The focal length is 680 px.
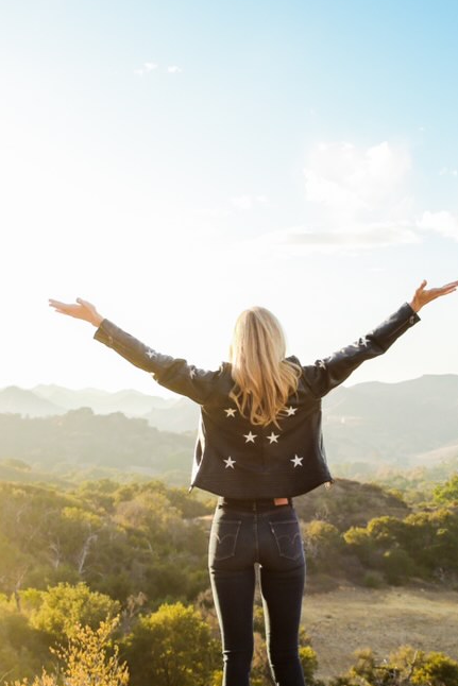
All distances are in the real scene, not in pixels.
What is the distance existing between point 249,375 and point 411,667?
1603cm

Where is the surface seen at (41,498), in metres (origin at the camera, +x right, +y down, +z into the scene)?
(-10.57, 9.08, 38.44)

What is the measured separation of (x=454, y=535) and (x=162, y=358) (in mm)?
40108

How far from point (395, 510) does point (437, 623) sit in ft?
66.0

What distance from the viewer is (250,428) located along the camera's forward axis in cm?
349

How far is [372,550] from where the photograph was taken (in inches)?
1496

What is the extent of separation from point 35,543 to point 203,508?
59.7 feet

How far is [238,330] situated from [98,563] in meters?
30.7

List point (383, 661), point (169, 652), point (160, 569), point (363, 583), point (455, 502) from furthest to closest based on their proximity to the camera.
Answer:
point (455, 502) → point (363, 583) → point (160, 569) → point (383, 661) → point (169, 652)

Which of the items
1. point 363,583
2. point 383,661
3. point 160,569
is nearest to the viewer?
point 383,661

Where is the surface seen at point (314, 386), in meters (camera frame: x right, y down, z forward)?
(0.45, 0.25, 3.52)

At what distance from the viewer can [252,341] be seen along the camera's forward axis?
3.41 m

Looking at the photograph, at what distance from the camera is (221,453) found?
3512mm

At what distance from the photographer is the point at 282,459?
347 cm

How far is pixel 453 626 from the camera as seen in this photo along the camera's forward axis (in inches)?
1115

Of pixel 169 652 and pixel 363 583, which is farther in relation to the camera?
pixel 363 583

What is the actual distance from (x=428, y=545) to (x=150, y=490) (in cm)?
2106

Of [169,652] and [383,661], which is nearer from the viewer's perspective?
[169,652]

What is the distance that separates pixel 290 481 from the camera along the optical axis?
136 inches

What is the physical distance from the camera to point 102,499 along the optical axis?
4698 centimetres

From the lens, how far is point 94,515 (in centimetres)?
3727

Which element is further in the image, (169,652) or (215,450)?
(169,652)

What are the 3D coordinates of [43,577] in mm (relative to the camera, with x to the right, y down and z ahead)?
(-7637, 9821, 27616)
